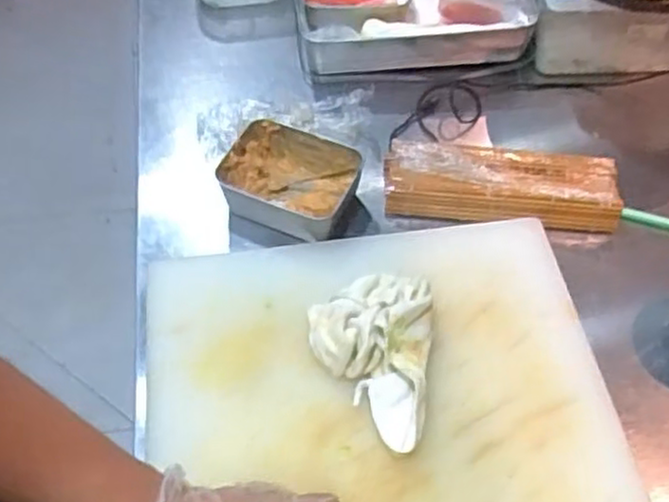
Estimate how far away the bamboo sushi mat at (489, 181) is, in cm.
76.2
